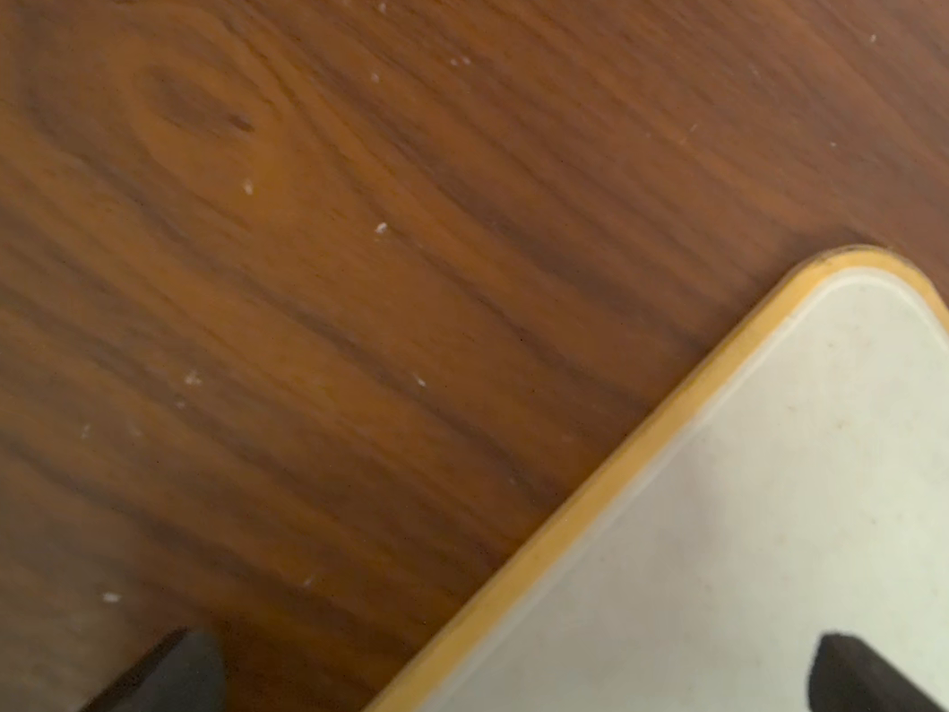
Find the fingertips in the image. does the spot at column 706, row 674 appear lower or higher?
Lower
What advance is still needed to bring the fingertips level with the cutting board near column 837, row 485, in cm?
~3.7 cm
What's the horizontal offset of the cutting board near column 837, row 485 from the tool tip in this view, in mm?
Right by 70 mm
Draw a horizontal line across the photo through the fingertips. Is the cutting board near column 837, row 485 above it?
Yes
